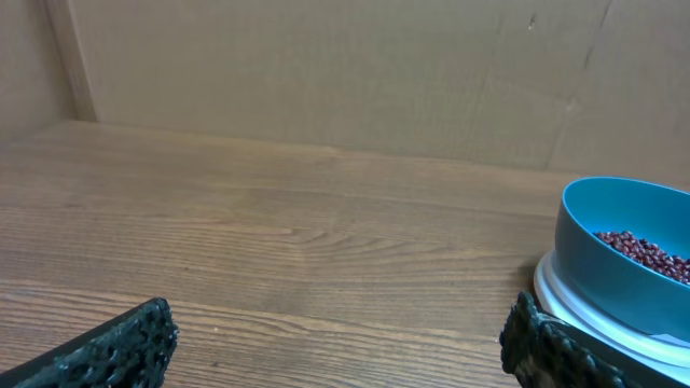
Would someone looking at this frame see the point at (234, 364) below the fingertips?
Yes.
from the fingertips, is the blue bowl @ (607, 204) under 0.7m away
Yes.
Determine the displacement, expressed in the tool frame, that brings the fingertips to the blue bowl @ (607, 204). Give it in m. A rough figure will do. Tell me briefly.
Move 0.26m right, 0.09m down and 0.24m forward.
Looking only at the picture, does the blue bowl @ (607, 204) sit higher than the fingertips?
Yes.
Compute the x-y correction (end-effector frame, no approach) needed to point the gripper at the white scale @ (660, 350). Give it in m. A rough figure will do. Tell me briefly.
Go 0.23m right and 0.14m down.
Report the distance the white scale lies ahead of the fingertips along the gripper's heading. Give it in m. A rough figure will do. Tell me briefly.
The white scale is 0.11m ahead.
